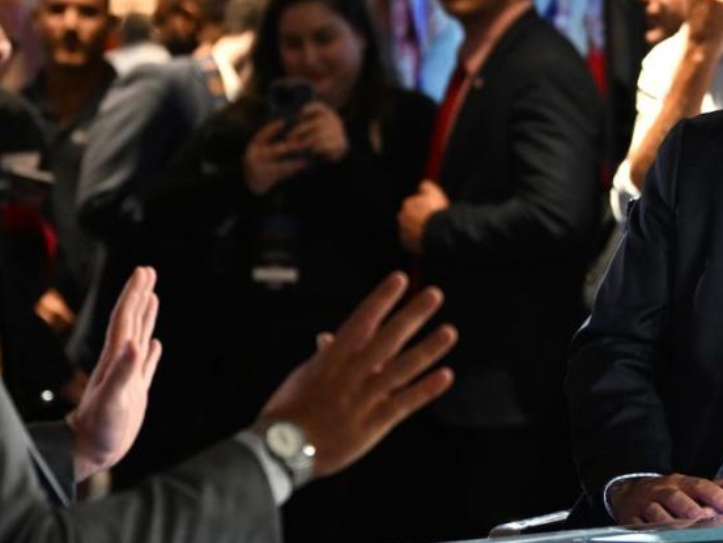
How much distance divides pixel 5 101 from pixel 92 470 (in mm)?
3839

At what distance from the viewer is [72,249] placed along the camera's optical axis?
606 cm

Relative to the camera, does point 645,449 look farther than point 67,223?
No

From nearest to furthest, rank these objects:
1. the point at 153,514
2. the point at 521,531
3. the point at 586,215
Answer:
1. the point at 153,514
2. the point at 521,531
3. the point at 586,215

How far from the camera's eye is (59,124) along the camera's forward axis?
6.82 m

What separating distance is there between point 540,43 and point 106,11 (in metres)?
2.67

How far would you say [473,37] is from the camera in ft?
15.5

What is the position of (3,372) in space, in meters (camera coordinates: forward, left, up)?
(3.86, 0.67, -0.19)

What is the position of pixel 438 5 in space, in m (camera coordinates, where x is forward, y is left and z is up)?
(5.36, -0.20, 0.69)

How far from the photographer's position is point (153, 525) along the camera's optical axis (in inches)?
70.2

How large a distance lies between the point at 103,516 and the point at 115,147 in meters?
3.68

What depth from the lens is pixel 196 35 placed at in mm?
6663

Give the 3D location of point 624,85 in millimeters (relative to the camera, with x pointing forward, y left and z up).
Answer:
(4844, -621, 439)

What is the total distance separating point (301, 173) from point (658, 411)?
6.80 feet

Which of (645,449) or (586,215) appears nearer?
(645,449)

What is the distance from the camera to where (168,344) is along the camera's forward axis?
4.86 metres

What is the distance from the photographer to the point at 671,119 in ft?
11.6

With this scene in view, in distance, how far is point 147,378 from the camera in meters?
2.19

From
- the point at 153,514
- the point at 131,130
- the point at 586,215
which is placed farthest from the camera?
the point at 131,130

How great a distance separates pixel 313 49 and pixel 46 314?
127cm

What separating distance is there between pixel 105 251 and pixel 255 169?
0.84m

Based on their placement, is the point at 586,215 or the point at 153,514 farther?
the point at 586,215

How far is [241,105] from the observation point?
496 cm
